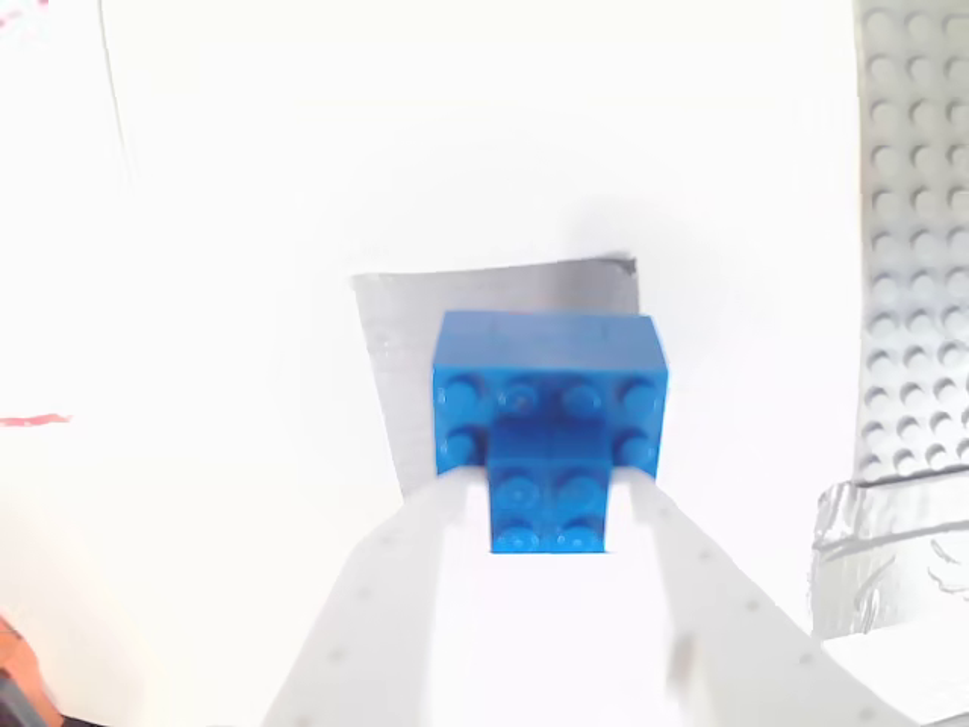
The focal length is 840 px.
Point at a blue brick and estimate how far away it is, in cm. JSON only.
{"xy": [550, 400], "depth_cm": 11.8}
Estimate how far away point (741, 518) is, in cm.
16.7
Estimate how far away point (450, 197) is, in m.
0.142
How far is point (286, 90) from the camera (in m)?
0.134
